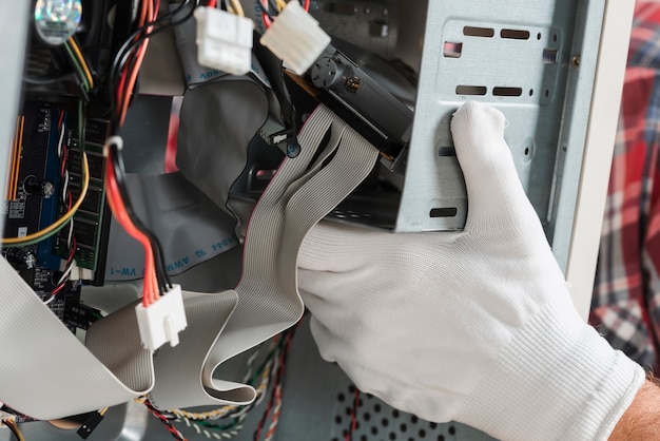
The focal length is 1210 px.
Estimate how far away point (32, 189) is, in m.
0.550
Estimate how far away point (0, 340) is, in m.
0.465
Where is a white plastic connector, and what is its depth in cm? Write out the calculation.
Position in the image: (224, 40)
Edges: (202, 7), (245, 73)
Apparent span = √((245 − 202)² + (73 − 7)²) = 79 px
True span ≈ 2.8 cm
Depth = focal length × true span / apparent span = 1210 × 2.8 / 79 = 42.9 cm
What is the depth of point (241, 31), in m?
0.439
